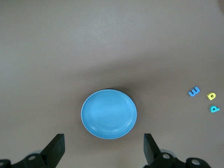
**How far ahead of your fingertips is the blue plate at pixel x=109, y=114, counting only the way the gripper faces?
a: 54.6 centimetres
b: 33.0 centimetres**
b

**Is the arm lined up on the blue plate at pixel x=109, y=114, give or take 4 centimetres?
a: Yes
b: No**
b

